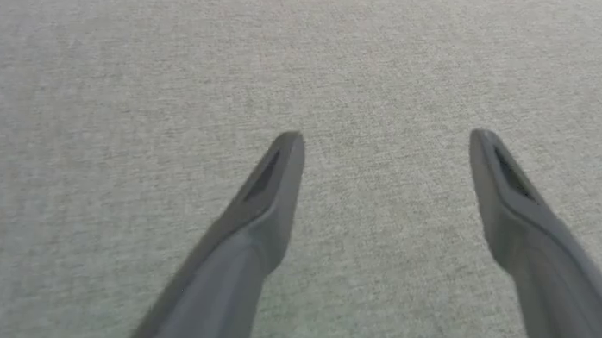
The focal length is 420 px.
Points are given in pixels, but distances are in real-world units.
distance from the spot at pixel (302, 317) to the spot at pixel (66, 179) is roughly 9.0 cm
Of the spot at pixel (422, 6) and the spot at pixel (323, 291), the one with the larger depth is the spot at pixel (422, 6).
Relative to the camera, the spot at pixel (302, 317) sits at a depth of 12.5 cm.
The estimated depth of the spot at pixel (280, 218) from the camera is 8.7 cm.
By my estimate, the spot at pixel (66, 179) is 15.1 cm from the camera.
The camera sees the spot at pixel (84, 312) at a depth of 12.6 cm.
Going straight from the spot at pixel (422, 6) to the spot at pixel (323, 291) covers 19.0 cm.
